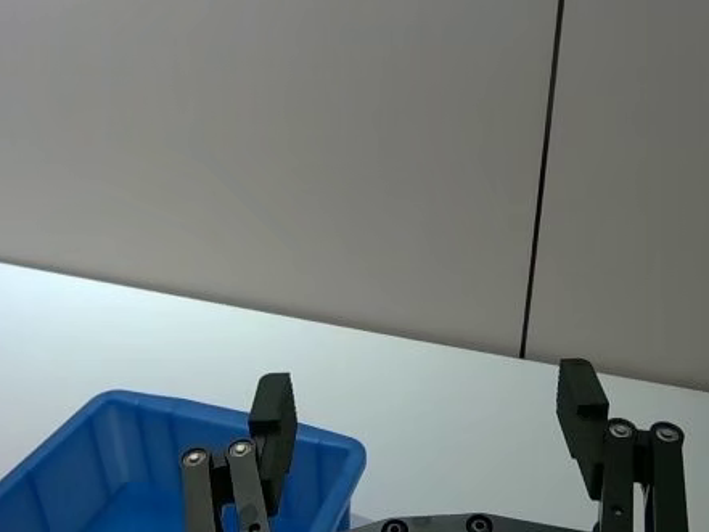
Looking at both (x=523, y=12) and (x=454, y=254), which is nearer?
(x=523, y=12)

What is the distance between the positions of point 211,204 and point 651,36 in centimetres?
41.6

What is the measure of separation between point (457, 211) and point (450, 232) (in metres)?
0.02

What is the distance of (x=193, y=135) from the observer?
598 mm

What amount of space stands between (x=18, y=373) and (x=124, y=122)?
0.798ft

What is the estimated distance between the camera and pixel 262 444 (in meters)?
0.16

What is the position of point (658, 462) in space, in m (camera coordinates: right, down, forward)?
(0.069, 0.045, 0.141)

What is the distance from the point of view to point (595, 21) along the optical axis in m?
0.43

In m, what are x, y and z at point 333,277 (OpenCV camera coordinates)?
(-0.019, 0.010, 0.612)

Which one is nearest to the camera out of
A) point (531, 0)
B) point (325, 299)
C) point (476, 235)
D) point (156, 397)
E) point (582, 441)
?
point (582, 441)

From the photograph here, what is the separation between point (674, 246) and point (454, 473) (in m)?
0.25

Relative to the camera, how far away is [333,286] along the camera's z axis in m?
0.62

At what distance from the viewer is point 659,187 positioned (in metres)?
0.47

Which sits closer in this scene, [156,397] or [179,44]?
[156,397]

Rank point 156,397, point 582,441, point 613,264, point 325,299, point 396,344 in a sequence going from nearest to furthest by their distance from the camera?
point 582,441
point 156,397
point 613,264
point 396,344
point 325,299

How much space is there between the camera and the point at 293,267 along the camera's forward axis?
24.52 inches

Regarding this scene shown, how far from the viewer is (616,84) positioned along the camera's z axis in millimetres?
446

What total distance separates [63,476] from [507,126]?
384 millimetres

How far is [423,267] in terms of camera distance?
572 mm

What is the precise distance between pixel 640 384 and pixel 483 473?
17.7cm

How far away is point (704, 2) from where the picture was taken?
401 millimetres

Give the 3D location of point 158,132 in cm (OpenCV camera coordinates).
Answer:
(-18.5, -12.7, 61.0)

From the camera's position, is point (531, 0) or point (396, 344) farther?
point (396, 344)
